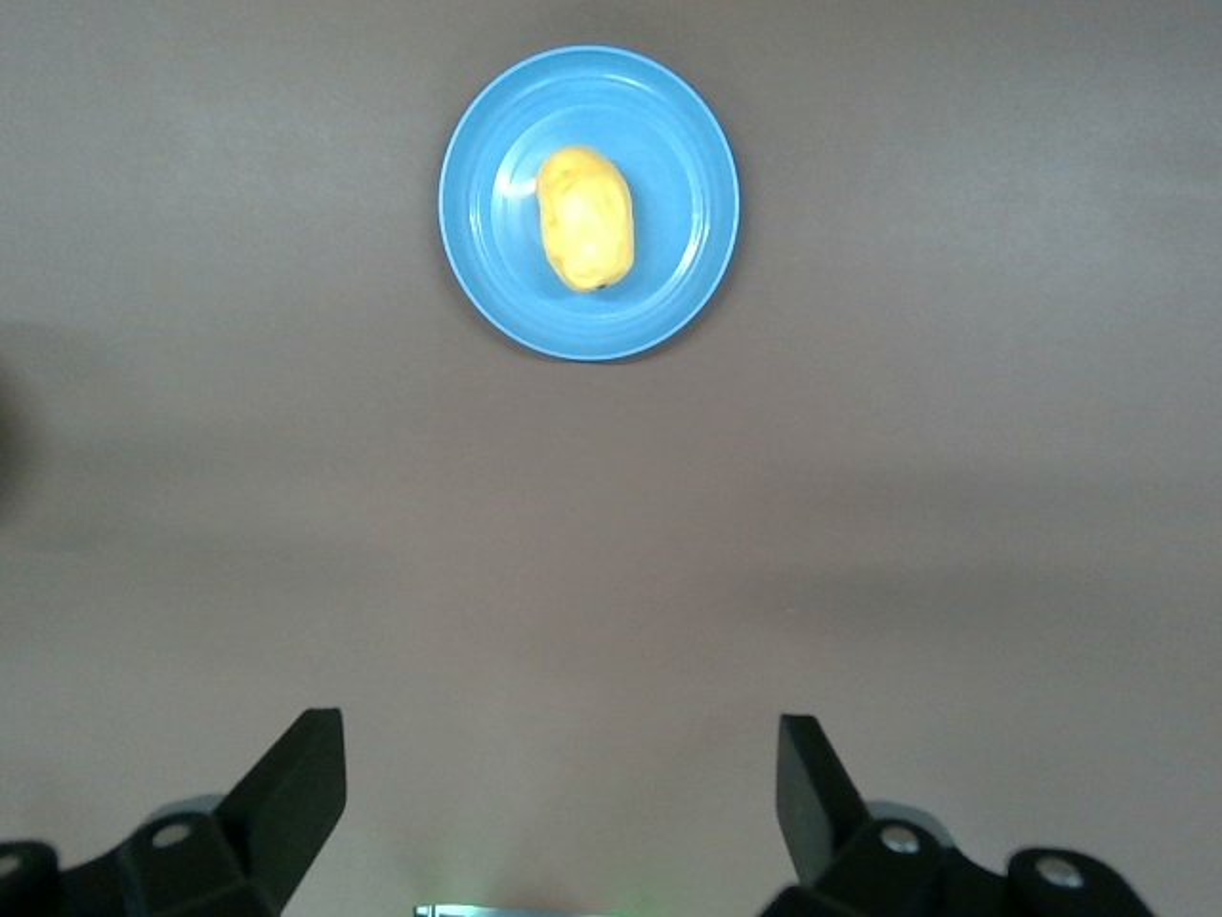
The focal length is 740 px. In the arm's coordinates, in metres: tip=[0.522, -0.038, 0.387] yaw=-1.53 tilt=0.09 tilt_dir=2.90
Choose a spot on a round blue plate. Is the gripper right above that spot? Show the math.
Round blue plate: at (613, 100)
Spot straight below the gripper: (609, 434)
Error right in the image ≈ 0.006 m
Error up in the image ≈ 0.226 m
Image right, in the arm's axes = (cos(yaw), sin(yaw)) = (cos(-1.53), sin(-1.53)) = (0.041, -0.999)
Image up, in the arm's axes = (-sin(yaw), cos(yaw)) = (0.999, 0.041)
Move = error right × image right + error up × image up = 0.006 × (0.041, -0.999) + 0.226 × (0.999, 0.041) = (0.226, 0.003) m
Target = tip + move = (0.522, -0.038) + (0.226, 0.003) = (0.748, -0.035) m
Length of the move = √(0.226² + 0.003²) = 0.226 m
Lined up (within 0.02 m)? 0.226 ≥ 0.02, so no
